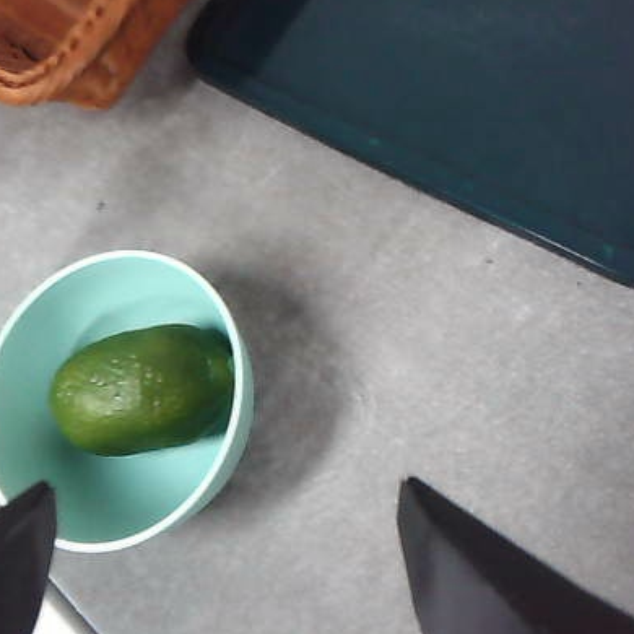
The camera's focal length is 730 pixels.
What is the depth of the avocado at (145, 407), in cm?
29.9
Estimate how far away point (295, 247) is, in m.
0.34
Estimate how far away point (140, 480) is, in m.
0.32
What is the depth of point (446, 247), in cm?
31.0
